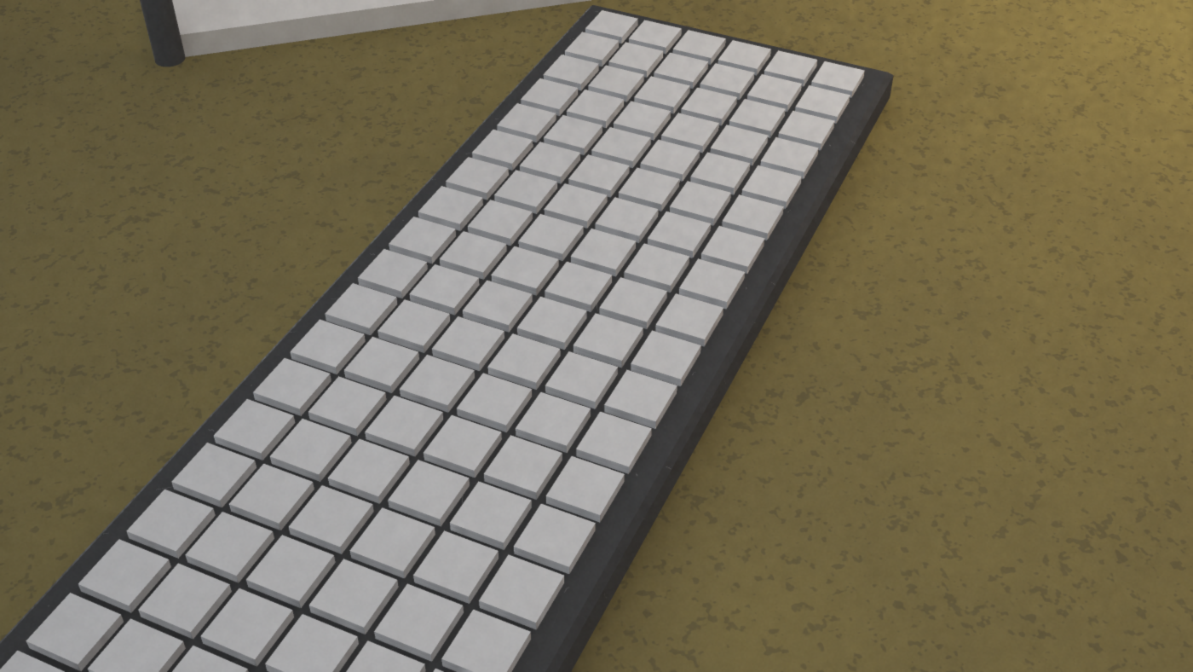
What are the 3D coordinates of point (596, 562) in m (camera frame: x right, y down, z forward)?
(0.000, 0.059, 0.359)

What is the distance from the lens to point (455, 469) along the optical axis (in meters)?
0.38

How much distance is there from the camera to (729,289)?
435 millimetres

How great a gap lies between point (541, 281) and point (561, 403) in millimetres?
55

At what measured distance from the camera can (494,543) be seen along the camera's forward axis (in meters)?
0.36

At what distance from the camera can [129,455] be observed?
0.41 meters

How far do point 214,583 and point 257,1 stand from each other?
1.030 ft

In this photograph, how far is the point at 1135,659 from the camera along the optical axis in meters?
0.35

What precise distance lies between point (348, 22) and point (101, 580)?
11.86 inches

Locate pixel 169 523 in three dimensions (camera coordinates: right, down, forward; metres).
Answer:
(-0.113, 0.050, 0.366)

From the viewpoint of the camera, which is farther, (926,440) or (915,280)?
(915,280)

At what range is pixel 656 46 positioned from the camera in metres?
0.55

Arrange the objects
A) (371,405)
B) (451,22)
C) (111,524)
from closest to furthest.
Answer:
1. (111,524)
2. (371,405)
3. (451,22)

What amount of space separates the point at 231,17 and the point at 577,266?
0.737 feet

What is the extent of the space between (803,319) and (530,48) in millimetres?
195

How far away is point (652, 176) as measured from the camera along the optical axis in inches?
18.91

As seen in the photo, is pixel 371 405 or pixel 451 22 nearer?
pixel 371 405

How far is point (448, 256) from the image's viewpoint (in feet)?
1.47

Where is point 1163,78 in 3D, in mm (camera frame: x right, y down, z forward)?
(229, -104, 558)

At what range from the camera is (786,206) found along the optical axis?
1.549 feet

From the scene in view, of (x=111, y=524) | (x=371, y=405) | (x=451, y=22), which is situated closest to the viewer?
(x=111, y=524)

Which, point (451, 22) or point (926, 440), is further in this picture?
point (451, 22)

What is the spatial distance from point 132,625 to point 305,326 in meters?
0.12
